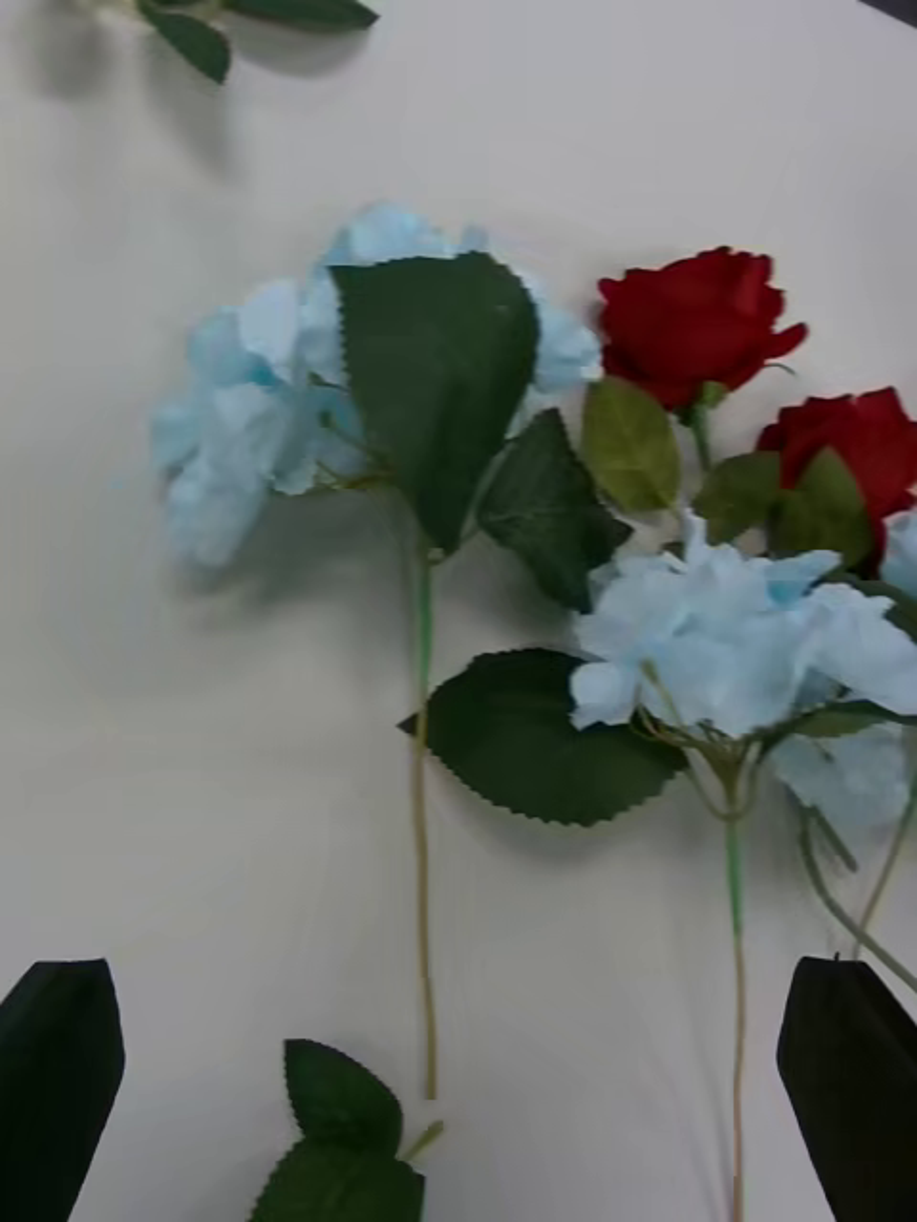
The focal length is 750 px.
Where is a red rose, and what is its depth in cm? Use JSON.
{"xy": [725, 316], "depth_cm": 30.9}
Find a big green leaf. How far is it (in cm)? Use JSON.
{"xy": [440, 371], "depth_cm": 21.2}
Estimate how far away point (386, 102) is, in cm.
33.3
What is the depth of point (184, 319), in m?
0.279
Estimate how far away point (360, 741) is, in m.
0.285
